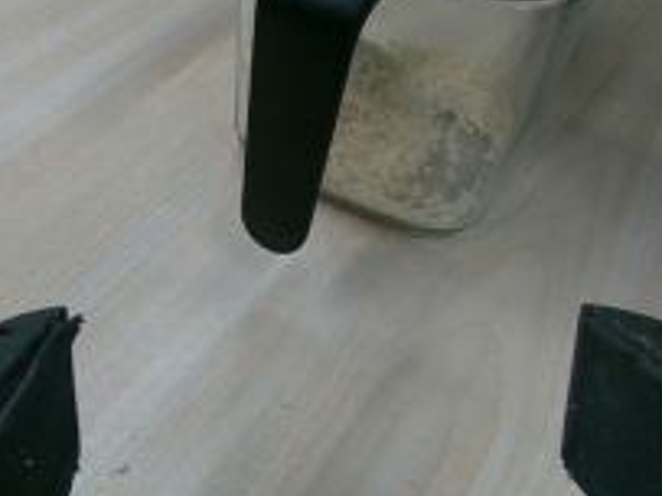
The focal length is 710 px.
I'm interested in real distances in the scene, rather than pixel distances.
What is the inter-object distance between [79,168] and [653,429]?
0.15m

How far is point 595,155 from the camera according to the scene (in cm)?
21.3

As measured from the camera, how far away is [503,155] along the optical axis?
0.559ft

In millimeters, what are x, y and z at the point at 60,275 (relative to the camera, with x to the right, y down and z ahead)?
(-64, 7, 163)

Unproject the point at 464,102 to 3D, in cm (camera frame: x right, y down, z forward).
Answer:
(2.8, -3.0, 15.5)

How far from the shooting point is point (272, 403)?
0.486 ft

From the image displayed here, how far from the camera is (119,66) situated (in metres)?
0.22

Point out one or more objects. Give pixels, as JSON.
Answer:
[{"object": "clear jar", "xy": [425, 102]}]

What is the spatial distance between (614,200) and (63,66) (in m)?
0.17

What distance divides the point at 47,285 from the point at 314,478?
0.08 meters

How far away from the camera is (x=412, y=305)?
17.0 centimetres

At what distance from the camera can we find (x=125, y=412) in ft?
0.47

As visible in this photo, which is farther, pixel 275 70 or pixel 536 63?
pixel 536 63

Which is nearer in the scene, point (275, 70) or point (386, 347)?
point (275, 70)

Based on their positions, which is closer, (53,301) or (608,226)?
(53,301)

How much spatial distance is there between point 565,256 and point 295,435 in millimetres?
87

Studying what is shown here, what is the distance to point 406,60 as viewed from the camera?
150 millimetres

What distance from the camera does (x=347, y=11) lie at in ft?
0.39
